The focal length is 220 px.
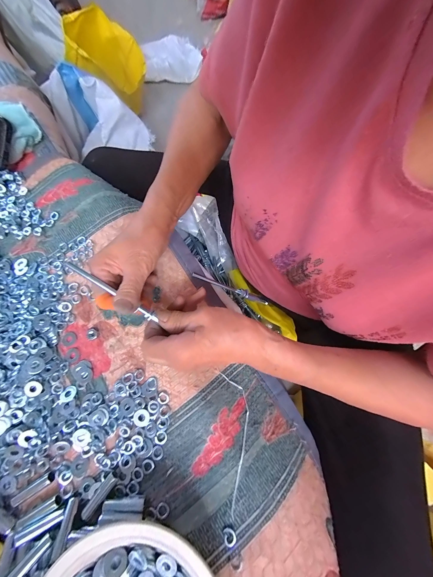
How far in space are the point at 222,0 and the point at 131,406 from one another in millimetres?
2089

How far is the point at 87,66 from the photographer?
0.747 m

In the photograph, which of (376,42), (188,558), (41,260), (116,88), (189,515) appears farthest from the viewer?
(116,88)

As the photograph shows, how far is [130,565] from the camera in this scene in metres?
0.191

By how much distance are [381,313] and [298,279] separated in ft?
0.298

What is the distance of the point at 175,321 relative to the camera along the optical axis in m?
0.224

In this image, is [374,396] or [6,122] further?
[6,122]

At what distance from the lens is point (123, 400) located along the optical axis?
0.858 ft

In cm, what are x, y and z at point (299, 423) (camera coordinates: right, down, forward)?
(10.7, 17.4, 28.3)

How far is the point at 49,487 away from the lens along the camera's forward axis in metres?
0.238

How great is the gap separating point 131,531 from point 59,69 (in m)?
0.938

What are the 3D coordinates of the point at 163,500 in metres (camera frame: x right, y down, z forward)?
(-0.057, 0.225, 0.232)

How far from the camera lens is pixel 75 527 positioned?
0.217 metres

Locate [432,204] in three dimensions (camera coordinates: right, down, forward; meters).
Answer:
(0.135, -0.053, 0.137)

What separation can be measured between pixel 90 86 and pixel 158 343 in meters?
0.769

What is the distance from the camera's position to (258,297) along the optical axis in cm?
37.7

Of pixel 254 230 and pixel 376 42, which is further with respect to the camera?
pixel 254 230

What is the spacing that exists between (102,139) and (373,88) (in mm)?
742

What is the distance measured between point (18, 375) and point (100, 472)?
0.486ft

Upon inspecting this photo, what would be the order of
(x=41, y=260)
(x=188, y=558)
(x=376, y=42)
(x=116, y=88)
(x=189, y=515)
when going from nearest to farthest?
(x=376, y=42) < (x=188, y=558) < (x=189, y=515) < (x=41, y=260) < (x=116, y=88)

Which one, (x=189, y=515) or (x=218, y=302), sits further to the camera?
(x=218, y=302)

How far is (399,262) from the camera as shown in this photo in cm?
16.8

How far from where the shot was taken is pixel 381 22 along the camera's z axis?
4.71 inches
